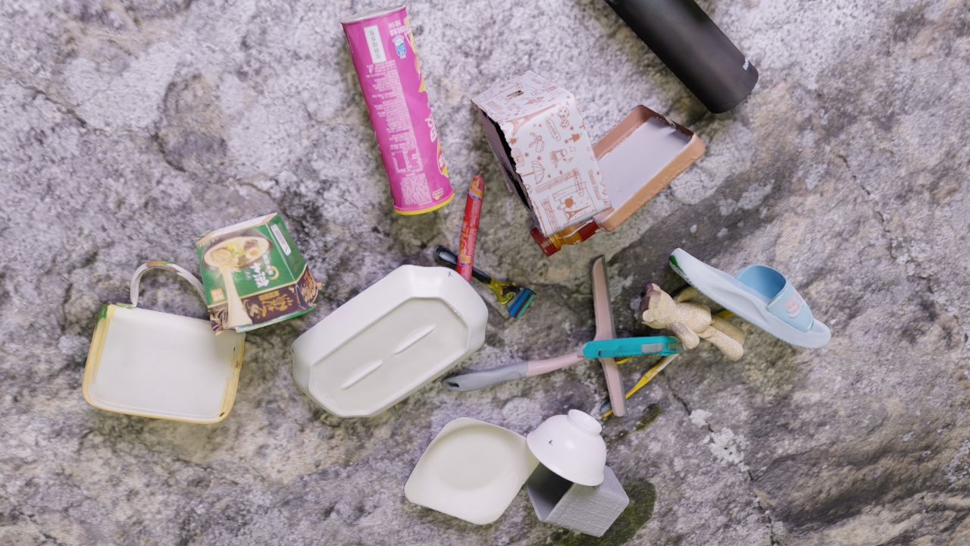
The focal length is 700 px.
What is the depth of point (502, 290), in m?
0.863
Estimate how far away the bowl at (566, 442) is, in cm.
95.1
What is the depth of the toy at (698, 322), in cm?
92.8
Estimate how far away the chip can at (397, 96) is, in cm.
74.8
